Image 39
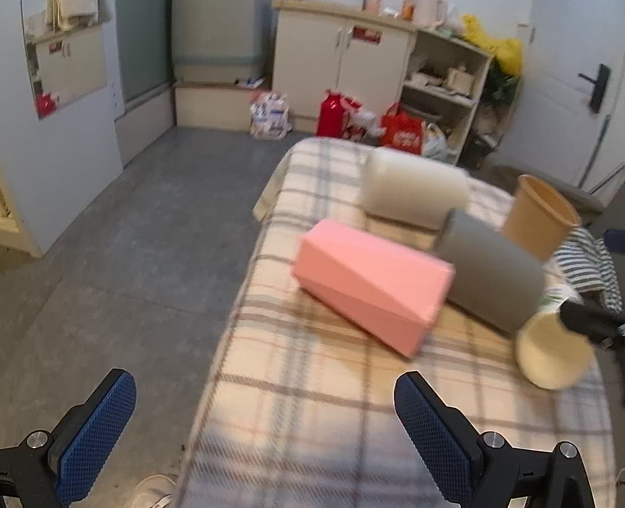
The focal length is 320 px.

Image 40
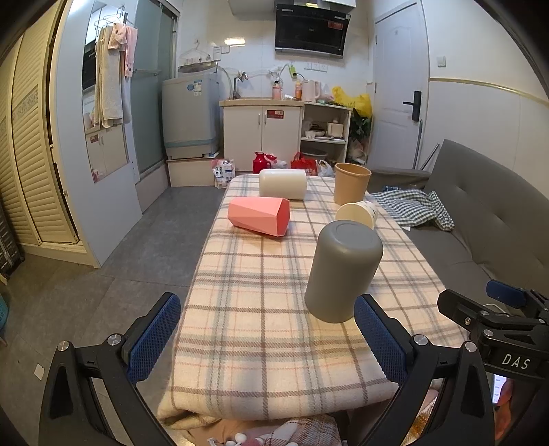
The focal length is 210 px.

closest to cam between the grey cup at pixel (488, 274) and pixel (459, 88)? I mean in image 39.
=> The grey cup at pixel (488, 274), I think.
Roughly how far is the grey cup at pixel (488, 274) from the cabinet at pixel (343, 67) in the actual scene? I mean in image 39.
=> Estimated: 1648 mm.
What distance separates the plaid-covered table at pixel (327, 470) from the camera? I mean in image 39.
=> That's 142 mm.
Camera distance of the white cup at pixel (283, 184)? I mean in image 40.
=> That's 447 mm.
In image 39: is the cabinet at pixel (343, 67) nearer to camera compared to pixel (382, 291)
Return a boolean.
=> False
